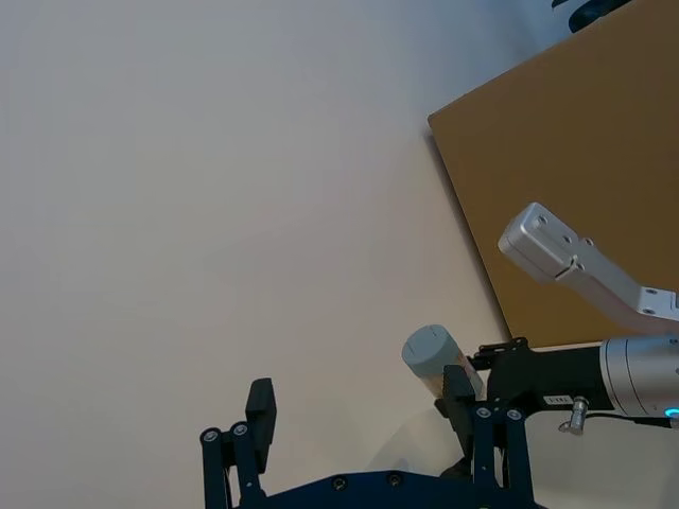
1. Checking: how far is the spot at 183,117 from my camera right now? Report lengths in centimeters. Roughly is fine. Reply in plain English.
47 cm.
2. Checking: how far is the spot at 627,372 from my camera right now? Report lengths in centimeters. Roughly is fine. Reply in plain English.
29 cm.
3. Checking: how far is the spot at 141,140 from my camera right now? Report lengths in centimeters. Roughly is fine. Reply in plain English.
43 cm.
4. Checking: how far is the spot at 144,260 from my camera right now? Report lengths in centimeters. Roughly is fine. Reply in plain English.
41 cm.
